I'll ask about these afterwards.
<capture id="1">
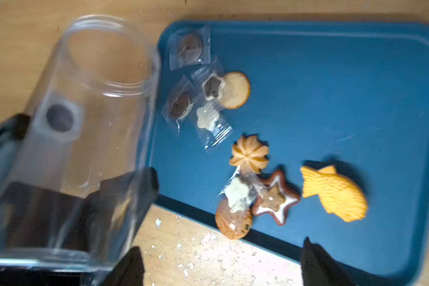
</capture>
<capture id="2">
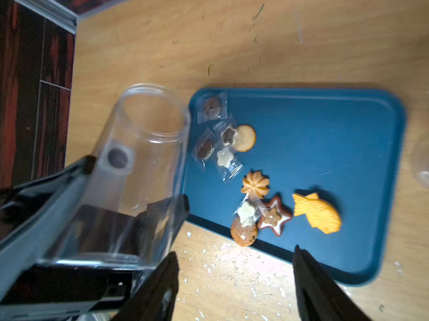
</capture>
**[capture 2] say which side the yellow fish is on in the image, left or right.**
Right.

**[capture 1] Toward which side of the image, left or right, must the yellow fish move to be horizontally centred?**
Left.

